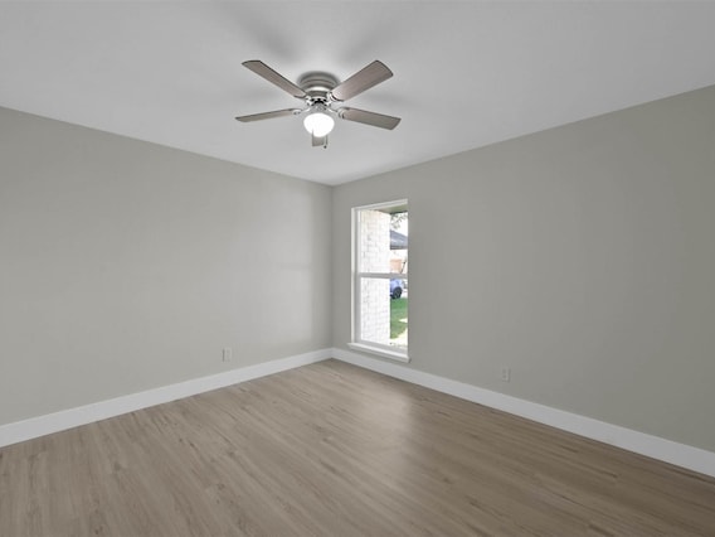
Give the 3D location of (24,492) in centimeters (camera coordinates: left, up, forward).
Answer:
(195, -131, 187)

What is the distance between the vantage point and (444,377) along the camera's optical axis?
3.58 metres

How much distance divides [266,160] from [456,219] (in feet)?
7.00

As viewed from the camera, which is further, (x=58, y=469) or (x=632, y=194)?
(x=632, y=194)

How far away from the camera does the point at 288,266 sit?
4.30 m

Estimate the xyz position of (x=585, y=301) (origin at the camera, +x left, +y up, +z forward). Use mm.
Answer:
(-1786, -262, 2739)

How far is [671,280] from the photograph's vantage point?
7.87 ft

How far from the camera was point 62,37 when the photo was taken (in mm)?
1625

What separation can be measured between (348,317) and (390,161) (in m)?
2.10

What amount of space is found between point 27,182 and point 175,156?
1.16m

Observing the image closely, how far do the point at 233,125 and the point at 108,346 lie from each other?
2176 mm

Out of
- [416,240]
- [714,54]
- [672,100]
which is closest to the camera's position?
[714,54]

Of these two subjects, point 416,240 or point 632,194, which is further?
point 416,240

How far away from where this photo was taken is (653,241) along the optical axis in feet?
8.08

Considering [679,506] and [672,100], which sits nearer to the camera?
[679,506]

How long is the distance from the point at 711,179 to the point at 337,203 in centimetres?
360

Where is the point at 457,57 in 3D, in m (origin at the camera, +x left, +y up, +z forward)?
(-0.54, 1.16, 1.88)

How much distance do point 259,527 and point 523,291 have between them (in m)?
2.65

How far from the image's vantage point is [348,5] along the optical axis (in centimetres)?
149

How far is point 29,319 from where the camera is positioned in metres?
2.44

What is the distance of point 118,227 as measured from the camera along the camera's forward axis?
9.44 feet

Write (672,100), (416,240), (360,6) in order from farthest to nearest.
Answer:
(416,240), (672,100), (360,6)

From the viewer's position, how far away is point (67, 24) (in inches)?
60.7
